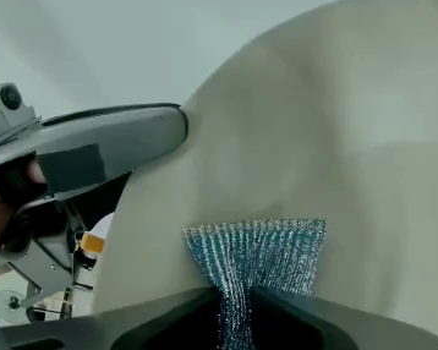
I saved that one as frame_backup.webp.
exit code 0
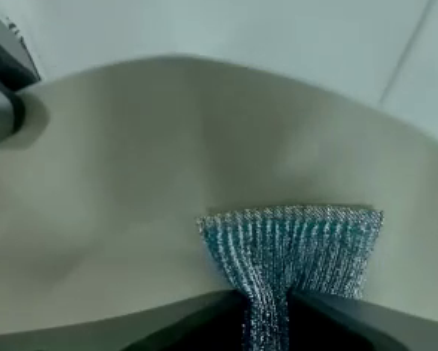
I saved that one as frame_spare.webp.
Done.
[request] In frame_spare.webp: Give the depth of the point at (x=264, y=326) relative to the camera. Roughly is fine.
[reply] Maybe 9 cm.
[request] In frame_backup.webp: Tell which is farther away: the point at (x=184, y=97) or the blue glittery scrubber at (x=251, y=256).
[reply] That's the point at (x=184, y=97).
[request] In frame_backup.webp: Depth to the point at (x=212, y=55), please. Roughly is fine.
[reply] 19 cm or so.
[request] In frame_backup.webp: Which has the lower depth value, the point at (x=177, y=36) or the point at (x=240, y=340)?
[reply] The point at (x=240, y=340) is nearer.
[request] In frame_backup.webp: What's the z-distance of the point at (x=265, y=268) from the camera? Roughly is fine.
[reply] It's roughly 9 cm from the lens.
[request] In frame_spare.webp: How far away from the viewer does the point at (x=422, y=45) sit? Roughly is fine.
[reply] Around 6 cm.
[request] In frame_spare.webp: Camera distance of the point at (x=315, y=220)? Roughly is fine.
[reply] 10 cm, roughly.
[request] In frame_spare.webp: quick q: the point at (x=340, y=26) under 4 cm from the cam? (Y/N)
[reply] N
